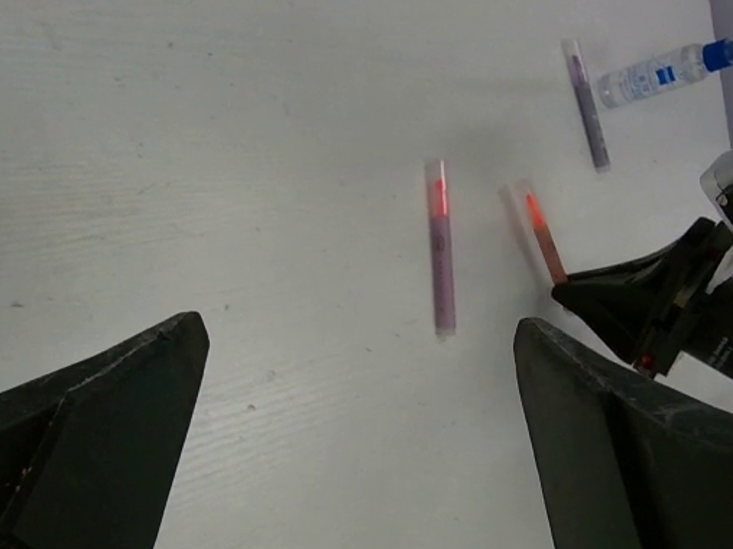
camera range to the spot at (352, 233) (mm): 348
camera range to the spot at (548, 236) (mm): 450
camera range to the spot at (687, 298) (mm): 335
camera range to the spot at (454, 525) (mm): 387
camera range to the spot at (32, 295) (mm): 249
